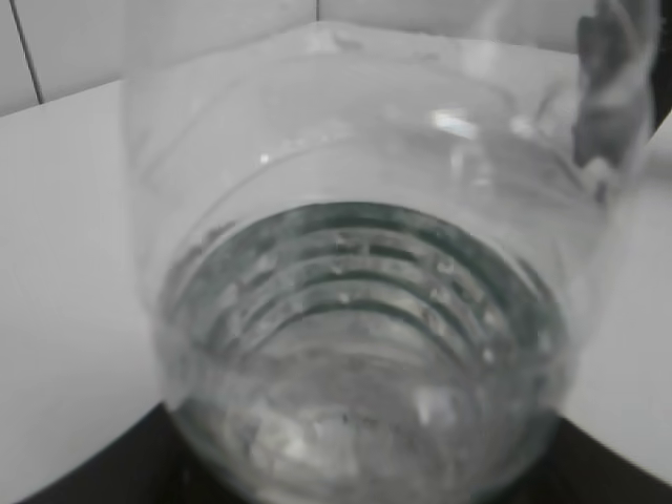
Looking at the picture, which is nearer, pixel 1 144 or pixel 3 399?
pixel 3 399

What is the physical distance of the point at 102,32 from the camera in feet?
1.334

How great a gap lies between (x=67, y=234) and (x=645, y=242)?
26.6cm

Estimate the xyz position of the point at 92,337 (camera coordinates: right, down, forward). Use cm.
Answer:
(-8.3, 3.5, 17.8)

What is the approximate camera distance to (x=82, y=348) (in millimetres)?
174

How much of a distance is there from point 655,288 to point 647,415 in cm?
7.2

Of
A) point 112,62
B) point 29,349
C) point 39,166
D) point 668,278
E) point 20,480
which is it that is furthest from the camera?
point 112,62

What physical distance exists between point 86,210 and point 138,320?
0.091 metres

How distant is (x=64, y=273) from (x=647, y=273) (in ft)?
0.798

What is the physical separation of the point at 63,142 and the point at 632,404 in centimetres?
32.0

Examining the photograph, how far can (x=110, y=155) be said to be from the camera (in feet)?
0.996

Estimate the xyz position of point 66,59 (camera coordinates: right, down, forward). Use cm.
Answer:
(-20.0, -13.0, 38.7)

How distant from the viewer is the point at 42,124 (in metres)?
0.338

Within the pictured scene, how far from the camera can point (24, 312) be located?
188 mm

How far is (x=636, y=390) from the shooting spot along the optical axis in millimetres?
171

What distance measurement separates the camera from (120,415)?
0.152 metres

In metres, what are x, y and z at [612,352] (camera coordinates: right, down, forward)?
(0.098, 0.042, 0.185)

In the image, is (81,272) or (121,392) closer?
(121,392)

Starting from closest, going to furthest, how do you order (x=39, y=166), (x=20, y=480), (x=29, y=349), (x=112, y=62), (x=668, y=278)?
(x=20, y=480) → (x=29, y=349) → (x=668, y=278) → (x=39, y=166) → (x=112, y=62)

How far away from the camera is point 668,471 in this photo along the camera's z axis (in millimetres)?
146

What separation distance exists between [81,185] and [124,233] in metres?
0.059

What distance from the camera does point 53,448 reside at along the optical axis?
0.458ft
